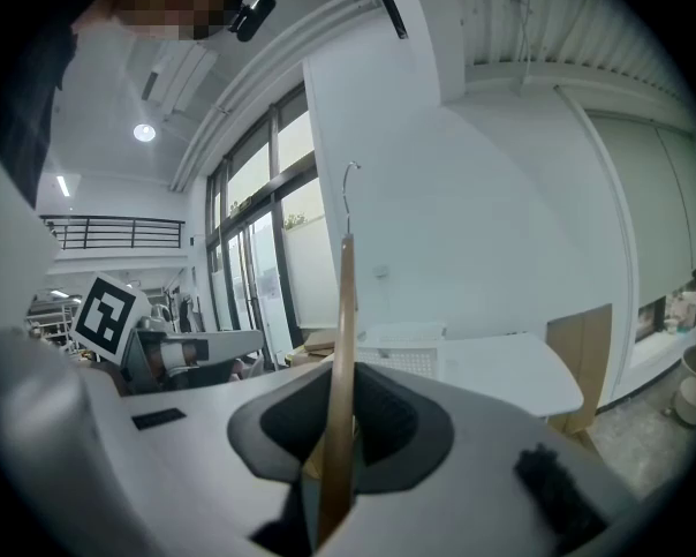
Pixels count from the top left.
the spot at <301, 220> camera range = 2.06 meters.
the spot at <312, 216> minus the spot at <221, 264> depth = -0.93 meters.
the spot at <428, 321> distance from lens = 1.11 meters.
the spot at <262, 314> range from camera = 2.44 meters.
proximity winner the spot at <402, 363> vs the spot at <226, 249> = The spot at <402, 363>.
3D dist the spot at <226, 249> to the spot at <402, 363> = 3.44 meters.
